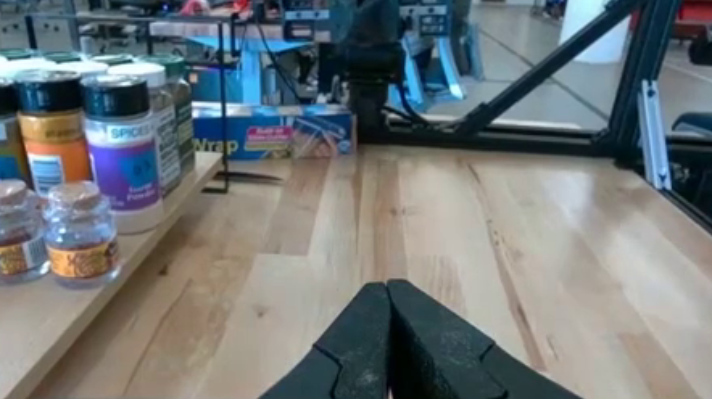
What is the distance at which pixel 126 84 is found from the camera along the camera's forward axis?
1.149 feet

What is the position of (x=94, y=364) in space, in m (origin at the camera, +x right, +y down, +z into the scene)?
(-0.168, 0.106, 0.324)

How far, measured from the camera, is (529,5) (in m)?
3.85

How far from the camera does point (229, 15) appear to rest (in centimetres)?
207.4

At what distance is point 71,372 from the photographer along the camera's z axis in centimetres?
31.6

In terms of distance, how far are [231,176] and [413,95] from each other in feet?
1.01

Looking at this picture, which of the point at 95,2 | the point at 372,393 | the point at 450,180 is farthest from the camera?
the point at 95,2

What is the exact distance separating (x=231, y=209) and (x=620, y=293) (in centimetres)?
36.8

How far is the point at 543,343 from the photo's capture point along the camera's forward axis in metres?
0.37

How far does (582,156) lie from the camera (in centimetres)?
74.1

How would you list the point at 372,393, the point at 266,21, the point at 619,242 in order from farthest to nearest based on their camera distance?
the point at 266,21 > the point at 619,242 > the point at 372,393

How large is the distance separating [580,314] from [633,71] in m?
0.43

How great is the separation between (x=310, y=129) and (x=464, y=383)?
626 mm

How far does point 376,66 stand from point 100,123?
0.43 meters

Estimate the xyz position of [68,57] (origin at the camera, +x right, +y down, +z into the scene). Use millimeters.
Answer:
(-254, -126, 453)

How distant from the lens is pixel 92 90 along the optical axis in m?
0.34

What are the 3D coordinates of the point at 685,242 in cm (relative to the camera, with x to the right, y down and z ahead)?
(32.4, 4.2, 51.9)

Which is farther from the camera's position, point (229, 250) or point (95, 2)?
point (95, 2)

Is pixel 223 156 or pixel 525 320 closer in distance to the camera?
pixel 525 320

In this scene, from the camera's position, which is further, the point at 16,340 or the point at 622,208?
the point at 622,208

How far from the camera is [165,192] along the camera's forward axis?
445 mm

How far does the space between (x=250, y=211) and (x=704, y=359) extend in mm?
402

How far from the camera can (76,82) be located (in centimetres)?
35.7
